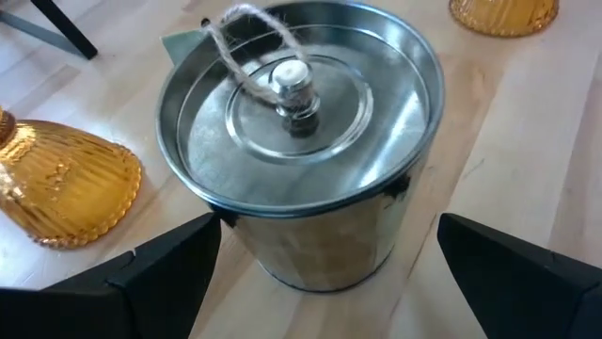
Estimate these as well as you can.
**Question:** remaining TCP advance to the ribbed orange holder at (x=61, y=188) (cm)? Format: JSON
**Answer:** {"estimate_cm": 3.9}

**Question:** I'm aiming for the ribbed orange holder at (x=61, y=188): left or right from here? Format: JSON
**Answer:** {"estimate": "left"}

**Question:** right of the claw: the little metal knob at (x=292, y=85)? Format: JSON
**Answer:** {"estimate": false}

